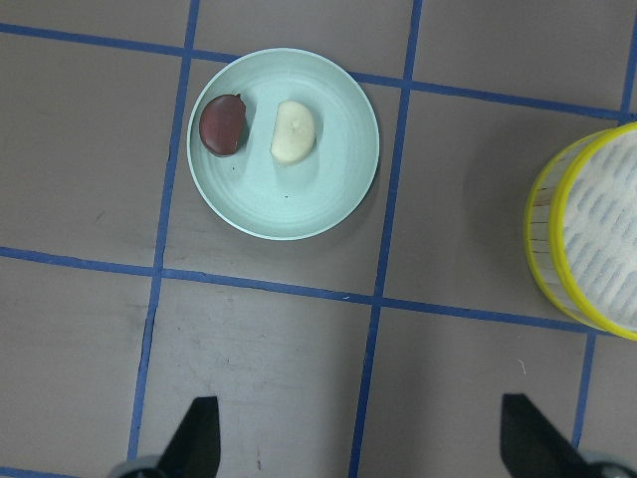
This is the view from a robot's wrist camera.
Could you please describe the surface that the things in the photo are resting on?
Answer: They are on a flat grey-brown surface marked with a grid of blue lines.
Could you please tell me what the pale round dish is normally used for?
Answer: Holding or serving food.
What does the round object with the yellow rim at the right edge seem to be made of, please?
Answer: It seems to be plastic.
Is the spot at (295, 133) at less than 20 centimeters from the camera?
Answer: No.
